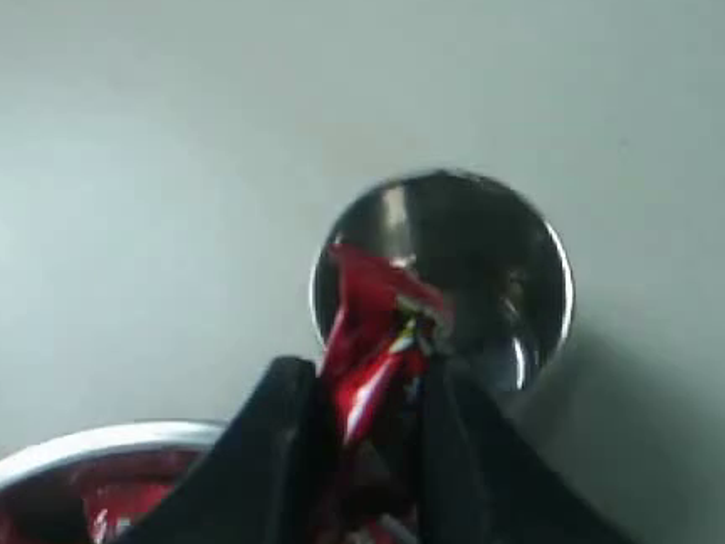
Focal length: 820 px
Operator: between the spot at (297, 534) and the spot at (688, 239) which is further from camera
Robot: spot at (688, 239)
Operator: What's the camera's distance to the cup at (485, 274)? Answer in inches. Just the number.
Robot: 9.3
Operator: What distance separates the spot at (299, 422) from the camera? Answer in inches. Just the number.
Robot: 3.8
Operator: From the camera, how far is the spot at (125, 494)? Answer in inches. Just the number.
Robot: 9.9
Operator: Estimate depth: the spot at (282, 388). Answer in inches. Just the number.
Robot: 4.1
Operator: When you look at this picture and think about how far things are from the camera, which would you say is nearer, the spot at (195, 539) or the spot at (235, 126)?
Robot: spot at (195, 539)
